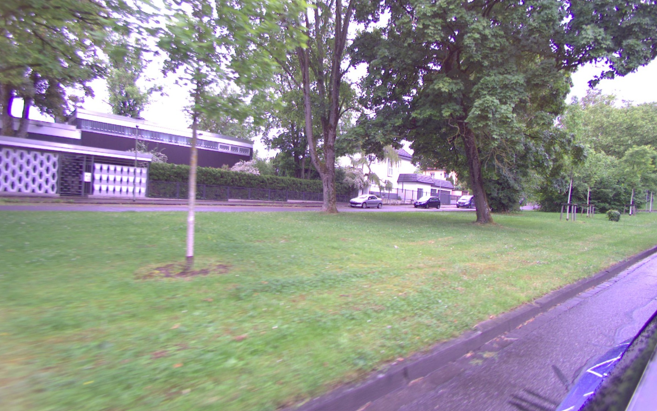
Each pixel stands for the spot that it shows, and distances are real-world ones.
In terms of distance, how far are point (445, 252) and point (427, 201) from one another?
3514cm

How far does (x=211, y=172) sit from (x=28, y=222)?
62.2ft

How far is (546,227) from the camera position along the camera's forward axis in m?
15.1

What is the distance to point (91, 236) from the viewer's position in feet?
24.0

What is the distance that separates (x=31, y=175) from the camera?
19.6 metres

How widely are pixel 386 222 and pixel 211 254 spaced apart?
9.40m

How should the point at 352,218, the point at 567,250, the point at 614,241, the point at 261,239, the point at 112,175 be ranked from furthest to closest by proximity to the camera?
the point at 112,175, the point at 352,218, the point at 614,241, the point at 567,250, the point at 261,239

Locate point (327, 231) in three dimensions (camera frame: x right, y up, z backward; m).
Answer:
(-0.03, -0.76, -10.40)

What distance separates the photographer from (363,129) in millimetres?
12995

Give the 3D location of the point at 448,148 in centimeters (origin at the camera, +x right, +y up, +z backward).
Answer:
(615, 279, -1753)

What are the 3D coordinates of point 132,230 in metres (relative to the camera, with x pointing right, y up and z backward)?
(-4.78, -0.59, -8.26)

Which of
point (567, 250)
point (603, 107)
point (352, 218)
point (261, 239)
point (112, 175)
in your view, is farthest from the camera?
point (603, 107)

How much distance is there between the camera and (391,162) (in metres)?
48.3

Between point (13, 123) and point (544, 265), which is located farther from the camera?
point (13, 123)

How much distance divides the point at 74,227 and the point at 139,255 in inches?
153

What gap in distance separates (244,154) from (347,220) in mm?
23958

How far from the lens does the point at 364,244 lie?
8.07m

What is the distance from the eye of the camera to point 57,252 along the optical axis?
5598mm

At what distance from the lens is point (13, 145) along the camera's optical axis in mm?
18944

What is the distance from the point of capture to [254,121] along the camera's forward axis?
18.0 ft

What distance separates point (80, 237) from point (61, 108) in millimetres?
22121

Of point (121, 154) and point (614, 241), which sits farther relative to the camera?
point (121, 154)
